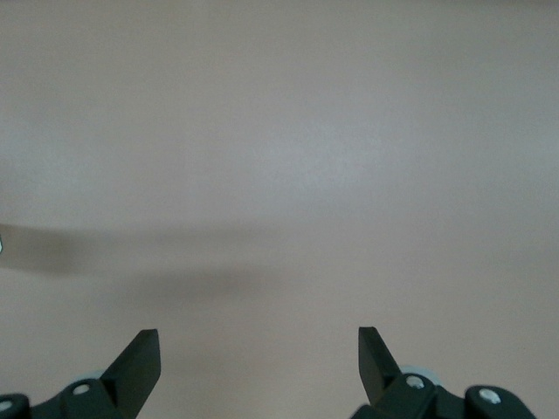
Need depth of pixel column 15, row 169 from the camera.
approx. 0.57 meters

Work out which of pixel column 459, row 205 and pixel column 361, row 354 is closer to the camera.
pixel column 361, row 354

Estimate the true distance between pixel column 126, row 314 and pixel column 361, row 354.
approx. 0.56 meters

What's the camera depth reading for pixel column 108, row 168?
approx. 0.58 meters

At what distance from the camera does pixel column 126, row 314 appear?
approx. 0.60 meters

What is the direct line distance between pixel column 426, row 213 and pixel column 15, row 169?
approx. 0.72 meters

